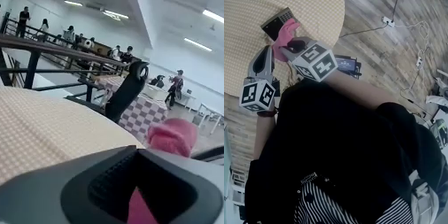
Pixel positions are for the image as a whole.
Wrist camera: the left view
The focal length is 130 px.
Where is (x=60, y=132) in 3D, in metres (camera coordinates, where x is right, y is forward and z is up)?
(-0.185, 0.489, -0.076)

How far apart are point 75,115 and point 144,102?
0.956m

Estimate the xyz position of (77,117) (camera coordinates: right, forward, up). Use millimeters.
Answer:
(-155, 614, -26)

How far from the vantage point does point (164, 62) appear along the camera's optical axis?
13.647ft

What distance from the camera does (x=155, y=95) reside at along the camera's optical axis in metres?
1.538

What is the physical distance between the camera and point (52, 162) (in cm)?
36.6

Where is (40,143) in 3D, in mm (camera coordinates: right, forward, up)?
(-218, 403, -102)

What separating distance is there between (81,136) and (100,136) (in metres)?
0.083

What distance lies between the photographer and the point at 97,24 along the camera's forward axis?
3.917m

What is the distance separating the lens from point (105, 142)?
21.17 inches

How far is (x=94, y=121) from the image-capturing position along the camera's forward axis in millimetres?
636

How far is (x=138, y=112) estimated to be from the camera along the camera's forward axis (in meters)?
1.479

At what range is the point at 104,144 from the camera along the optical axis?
0.520m

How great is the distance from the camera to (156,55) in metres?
4.150

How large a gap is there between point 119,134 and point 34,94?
44.4 centimetres

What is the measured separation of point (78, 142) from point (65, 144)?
0.050m

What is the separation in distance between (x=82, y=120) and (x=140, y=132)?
1.046 m
